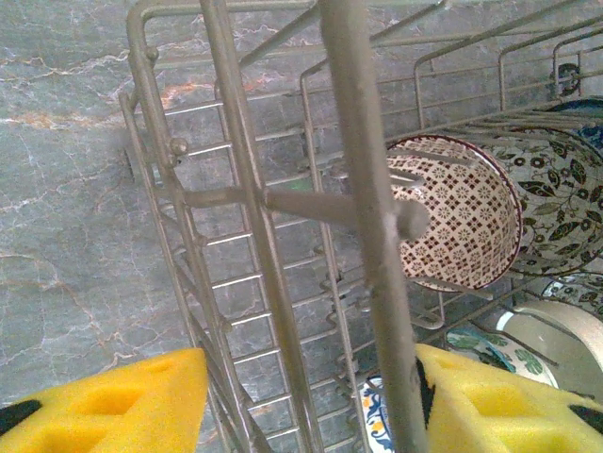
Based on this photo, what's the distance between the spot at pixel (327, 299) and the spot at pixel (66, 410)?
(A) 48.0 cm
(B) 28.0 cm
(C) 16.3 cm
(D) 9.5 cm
(B)
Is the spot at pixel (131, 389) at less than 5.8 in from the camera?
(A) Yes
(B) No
(A)
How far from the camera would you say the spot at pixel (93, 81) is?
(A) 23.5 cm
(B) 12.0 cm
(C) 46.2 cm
(A)
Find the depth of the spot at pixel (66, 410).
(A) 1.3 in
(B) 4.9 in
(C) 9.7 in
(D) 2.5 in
(D)
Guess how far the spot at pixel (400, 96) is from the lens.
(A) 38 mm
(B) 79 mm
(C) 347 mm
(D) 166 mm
(C)
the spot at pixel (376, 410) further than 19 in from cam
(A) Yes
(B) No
(B)
